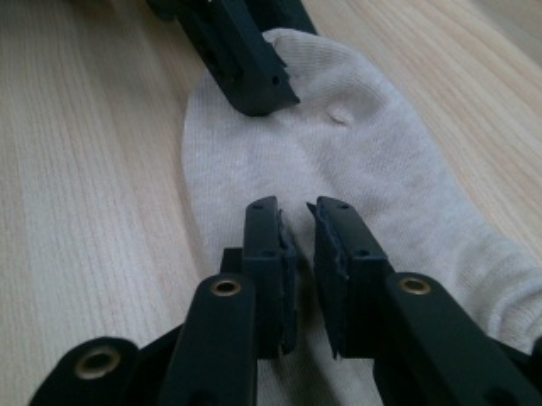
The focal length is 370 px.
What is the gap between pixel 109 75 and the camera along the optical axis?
15.1 cm

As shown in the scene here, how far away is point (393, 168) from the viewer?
102mm

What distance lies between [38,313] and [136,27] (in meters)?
0.126

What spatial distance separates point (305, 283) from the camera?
9.4 centimetres

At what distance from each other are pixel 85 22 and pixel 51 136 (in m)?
0.065

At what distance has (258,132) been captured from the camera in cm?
11.4

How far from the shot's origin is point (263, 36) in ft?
0.351

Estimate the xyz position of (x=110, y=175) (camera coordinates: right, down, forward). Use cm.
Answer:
(-5.6, -1.0, 12.8)

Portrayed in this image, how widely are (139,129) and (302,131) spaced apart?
6.4 centimetres

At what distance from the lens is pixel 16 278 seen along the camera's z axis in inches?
4.34

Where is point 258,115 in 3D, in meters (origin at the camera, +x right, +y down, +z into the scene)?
(-0.004, -0.028, 0.118)

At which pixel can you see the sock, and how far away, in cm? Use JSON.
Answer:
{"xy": [348, 161], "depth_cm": 10.5}

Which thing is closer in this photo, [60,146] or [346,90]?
[346,90]

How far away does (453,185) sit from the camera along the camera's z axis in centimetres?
10.7

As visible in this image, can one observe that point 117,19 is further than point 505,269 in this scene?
Yes

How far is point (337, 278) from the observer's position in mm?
74

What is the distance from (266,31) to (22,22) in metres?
0.132

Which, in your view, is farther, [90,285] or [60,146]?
[60,146]
